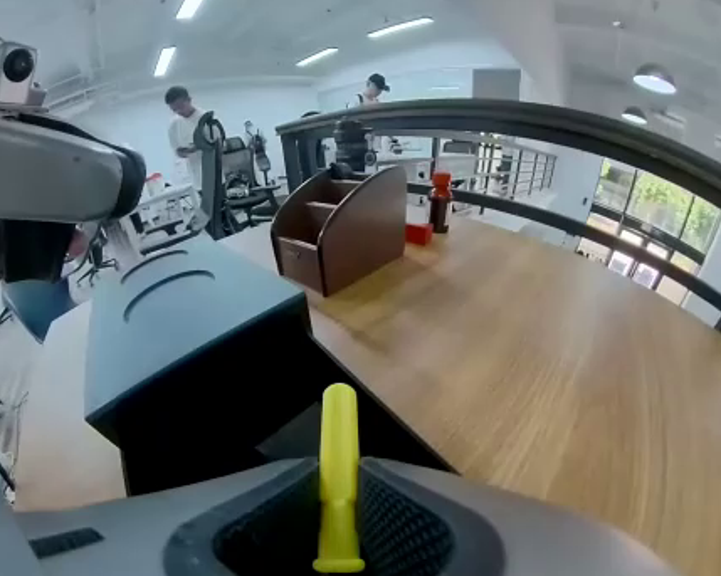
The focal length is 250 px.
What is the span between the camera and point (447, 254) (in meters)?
0.389

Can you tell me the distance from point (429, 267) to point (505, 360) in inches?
6.90

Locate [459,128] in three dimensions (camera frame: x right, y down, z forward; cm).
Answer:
(25.0, -40.6, 58.9)

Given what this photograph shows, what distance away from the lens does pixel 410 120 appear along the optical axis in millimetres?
659

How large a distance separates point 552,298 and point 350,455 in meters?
0.318

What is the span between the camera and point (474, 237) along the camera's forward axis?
454 mm

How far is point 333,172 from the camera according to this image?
34.9 centimetres

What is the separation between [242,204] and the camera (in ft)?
8.612

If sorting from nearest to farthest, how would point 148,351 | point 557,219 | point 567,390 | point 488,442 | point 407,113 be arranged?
point 148,351, point 488,442, point 567,390, point 557,219, point 407,113

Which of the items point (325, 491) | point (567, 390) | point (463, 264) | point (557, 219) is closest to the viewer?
point (325, 491)

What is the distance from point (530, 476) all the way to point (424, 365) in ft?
0.372

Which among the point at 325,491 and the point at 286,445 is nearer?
the point at 325,491

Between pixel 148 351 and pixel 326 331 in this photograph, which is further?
pixel 326 331

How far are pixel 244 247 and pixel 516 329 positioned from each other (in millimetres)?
455

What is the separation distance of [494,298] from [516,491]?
0.215m

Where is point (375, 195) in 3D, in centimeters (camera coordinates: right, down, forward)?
(1.8, -10.9, 29.9)

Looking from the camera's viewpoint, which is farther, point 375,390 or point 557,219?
point 557,219

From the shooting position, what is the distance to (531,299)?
282 millimetres

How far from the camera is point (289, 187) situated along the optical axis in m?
1.212

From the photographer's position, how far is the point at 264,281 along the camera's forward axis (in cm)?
18.4

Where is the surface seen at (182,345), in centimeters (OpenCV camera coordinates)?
(-10.5, 3.0, 12.5)

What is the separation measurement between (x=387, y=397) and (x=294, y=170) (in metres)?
1.194

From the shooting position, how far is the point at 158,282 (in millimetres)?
195
